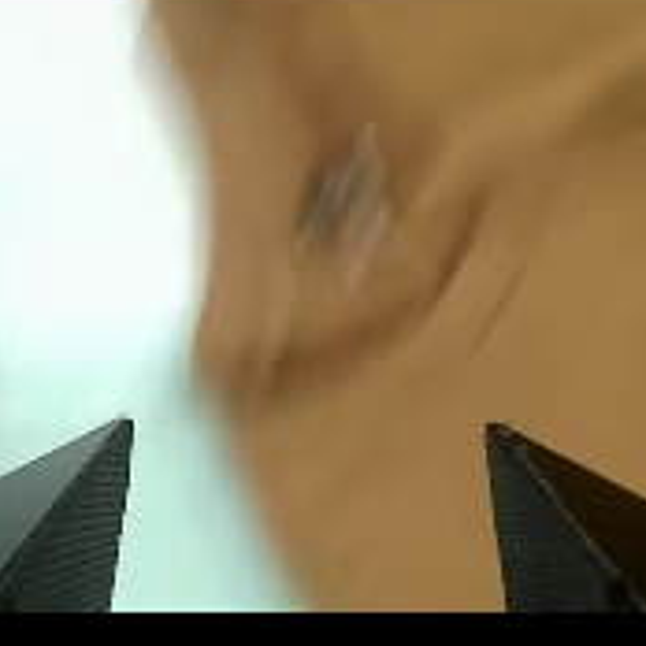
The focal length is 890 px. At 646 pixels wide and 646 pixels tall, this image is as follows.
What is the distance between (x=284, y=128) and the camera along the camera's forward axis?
0.943 feet

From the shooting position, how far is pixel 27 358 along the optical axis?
0.29m

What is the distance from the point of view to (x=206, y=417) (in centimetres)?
30.4

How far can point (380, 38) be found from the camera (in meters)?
0.28

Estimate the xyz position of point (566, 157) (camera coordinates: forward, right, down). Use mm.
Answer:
(303, 83, -56)

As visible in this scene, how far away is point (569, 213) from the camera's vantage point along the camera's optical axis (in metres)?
0.31

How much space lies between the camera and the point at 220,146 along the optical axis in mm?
289

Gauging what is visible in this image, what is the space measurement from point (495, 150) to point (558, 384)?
0.09 meters

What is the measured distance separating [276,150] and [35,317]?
9.5cm

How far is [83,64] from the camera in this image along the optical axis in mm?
276

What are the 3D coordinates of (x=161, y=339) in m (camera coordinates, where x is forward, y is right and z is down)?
(0.297, -0.054, 0.006)

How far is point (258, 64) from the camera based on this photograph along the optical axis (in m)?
0.28

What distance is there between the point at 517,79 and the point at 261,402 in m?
0.14

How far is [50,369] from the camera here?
11.56 inches

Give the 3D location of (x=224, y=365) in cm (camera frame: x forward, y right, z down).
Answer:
(30.1, -3.3, 1.4)

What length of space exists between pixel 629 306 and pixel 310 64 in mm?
141

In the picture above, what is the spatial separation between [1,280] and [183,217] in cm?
6.2
